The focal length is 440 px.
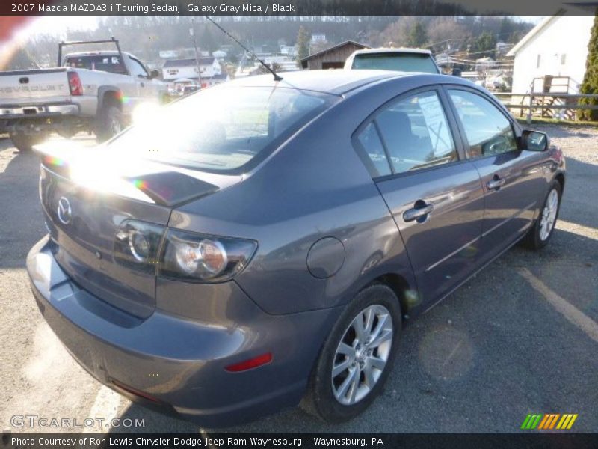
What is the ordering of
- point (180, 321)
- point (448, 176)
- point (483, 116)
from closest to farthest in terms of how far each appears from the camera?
1. point (180, 321)
2. point (448, 176)
3. point (483, 116)

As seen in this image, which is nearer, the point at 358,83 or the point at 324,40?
the point at 358,83

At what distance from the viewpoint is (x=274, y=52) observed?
2267cm

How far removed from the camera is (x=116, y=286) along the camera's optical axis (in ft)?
6.26

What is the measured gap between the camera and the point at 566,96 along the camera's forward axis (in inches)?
577

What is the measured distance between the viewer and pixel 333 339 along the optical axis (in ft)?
6.58

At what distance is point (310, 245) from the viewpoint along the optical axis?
1.85 meters

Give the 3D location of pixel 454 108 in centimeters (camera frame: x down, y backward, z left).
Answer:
(-77, -296, -104)

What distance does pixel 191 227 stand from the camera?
1677 mm

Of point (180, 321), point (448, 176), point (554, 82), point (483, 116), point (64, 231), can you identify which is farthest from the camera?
point (554, 82)

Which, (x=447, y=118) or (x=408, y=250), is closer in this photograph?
(x=408, y=250)

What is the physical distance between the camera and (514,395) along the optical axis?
2469 millimetres

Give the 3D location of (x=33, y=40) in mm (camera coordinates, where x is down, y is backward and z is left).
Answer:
(-7894, -19031, 11432)

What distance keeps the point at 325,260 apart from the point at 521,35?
69100mm

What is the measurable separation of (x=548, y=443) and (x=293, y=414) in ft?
4.15

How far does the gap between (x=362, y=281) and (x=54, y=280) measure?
1525mm

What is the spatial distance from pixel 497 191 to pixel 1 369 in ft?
11.3

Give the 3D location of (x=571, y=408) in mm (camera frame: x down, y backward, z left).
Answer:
(985, -2375, -1463)

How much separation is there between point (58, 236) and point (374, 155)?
1.69 meters

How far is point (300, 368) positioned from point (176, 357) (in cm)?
54

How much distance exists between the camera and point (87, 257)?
2041 mm

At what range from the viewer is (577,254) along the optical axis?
4316 millimetres

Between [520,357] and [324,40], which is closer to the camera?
[520,357]
